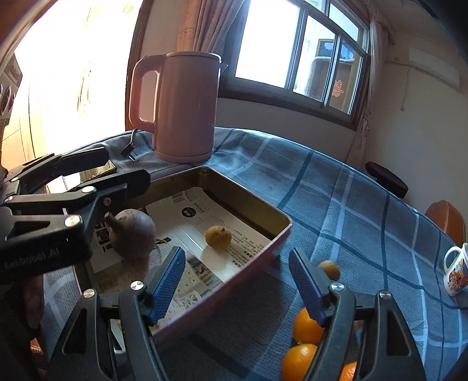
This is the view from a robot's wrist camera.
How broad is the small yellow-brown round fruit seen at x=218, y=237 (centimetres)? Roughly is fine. 3 cm.
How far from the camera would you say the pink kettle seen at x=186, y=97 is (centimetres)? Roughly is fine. 29 cm.
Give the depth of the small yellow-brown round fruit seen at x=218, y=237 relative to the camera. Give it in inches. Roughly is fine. 7 in.
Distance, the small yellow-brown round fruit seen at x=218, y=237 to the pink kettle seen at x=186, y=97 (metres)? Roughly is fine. 0.27 m.
